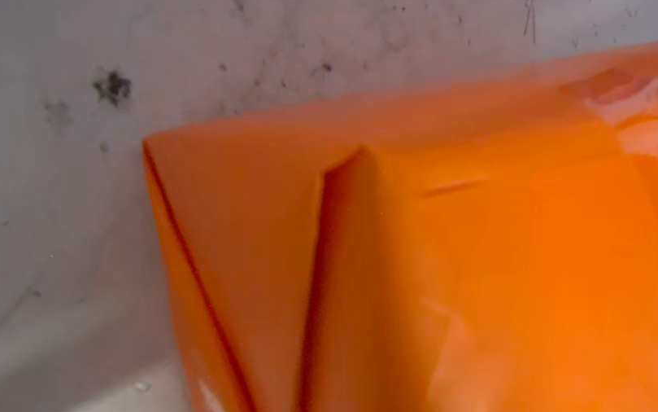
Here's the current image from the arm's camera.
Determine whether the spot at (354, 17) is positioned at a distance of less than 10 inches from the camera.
Yes.
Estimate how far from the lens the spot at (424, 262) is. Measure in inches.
~2.7 inches.
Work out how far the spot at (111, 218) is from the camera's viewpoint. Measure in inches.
~4.6 inches.
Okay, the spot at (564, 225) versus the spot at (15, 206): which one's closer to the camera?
The spot at (564, 225).
